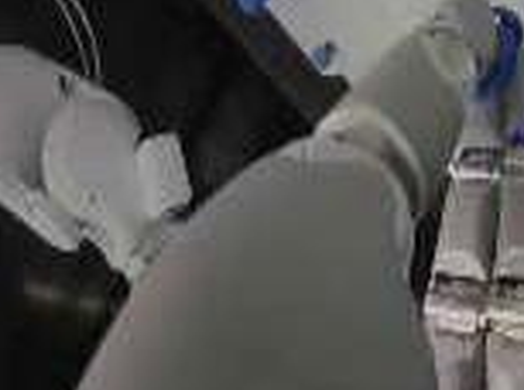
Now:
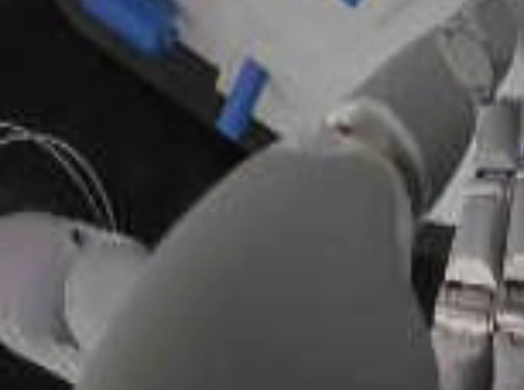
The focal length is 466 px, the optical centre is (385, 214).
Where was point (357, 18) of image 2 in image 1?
out of view
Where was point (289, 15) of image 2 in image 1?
out of view
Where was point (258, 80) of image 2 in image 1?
out of view
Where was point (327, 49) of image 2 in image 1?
out of view
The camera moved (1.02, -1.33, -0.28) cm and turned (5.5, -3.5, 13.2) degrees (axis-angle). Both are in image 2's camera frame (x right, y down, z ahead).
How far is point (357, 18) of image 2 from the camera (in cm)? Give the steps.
Same point in image 1: out of view, so can't triangulate
Estimated depth ≈ 16.3 cm
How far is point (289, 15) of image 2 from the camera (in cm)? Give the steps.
Same point in image 1: out of view, so can't triangulate
Estimated depth ≈ 18.8 cm
